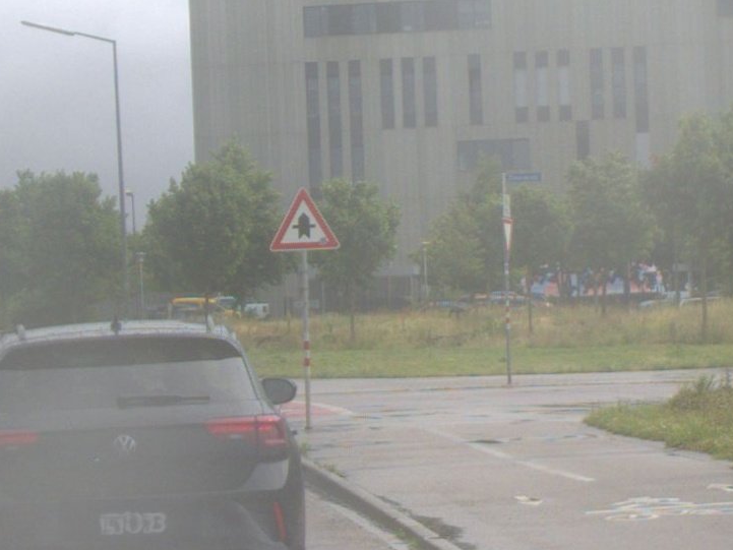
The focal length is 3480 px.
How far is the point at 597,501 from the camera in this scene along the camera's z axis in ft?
81.0

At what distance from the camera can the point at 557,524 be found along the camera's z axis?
2304cm

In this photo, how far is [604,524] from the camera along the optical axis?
22.5 metres

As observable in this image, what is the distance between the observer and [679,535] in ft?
69.1

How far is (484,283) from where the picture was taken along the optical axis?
41650mm

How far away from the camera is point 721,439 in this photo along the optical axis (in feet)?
105

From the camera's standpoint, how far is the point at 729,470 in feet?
91.4

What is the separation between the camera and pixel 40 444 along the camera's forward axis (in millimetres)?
16302
